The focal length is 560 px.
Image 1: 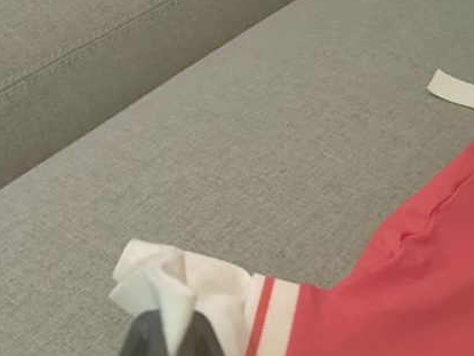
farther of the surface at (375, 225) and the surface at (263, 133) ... The surface at (263, 133)
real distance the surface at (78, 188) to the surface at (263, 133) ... 10 cm
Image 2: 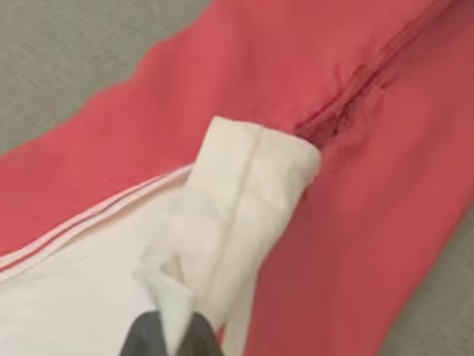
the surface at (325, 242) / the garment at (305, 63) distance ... 9 cm
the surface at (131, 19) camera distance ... 30 cm
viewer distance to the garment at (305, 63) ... 27 cm
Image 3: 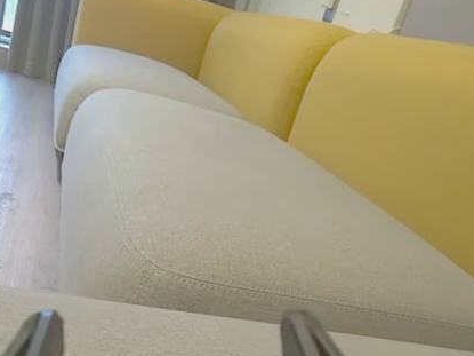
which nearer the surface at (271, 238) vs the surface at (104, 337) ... The surface at (104, 337)
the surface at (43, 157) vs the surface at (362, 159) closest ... The surface at (362, 159)
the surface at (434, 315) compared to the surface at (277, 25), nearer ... The surface at (434, 315)
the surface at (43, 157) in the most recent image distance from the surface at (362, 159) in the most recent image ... 114 cm
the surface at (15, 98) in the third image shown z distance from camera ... 266 cm
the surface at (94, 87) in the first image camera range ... 44 cm
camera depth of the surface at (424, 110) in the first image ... 33 cm
